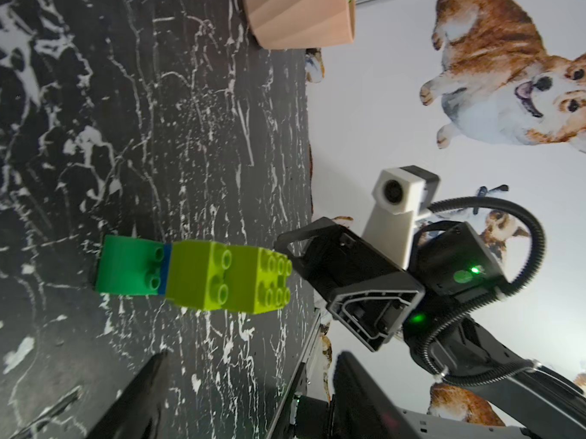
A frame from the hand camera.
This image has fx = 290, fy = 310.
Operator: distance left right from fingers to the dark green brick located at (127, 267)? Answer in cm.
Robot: 7.4 centimeters left
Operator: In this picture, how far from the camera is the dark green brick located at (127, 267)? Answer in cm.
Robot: 16.9 centimeters
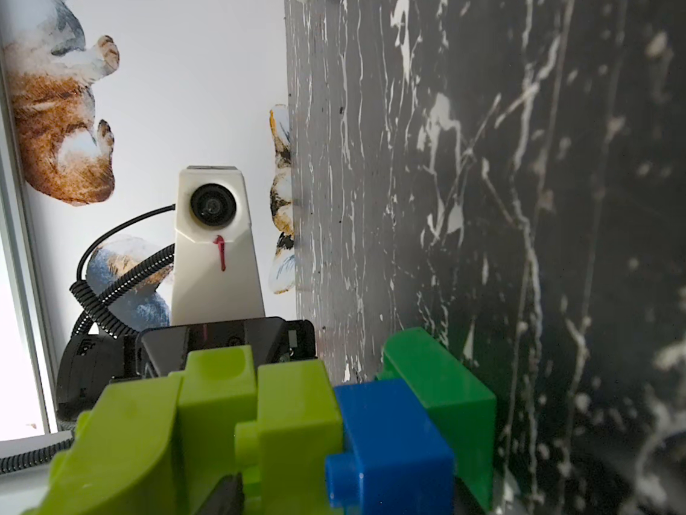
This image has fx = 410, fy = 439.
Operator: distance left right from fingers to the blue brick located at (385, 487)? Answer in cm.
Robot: 0.7 centimeters right
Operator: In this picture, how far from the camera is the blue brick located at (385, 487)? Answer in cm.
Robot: 7.5 centimeters
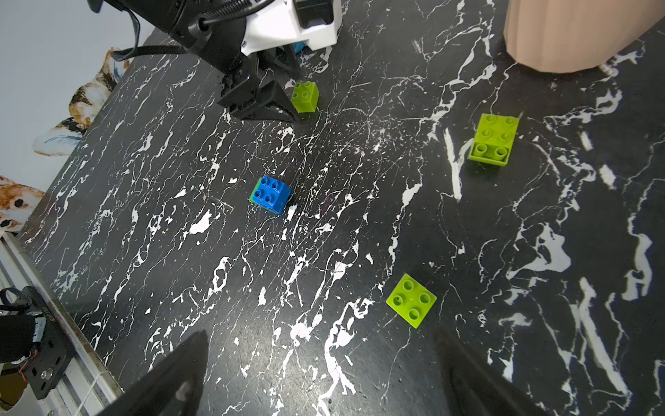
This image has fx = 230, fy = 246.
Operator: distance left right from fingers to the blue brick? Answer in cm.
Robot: 6.5 centimeters left
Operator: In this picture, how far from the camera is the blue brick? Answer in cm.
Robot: 28.7 centimeters
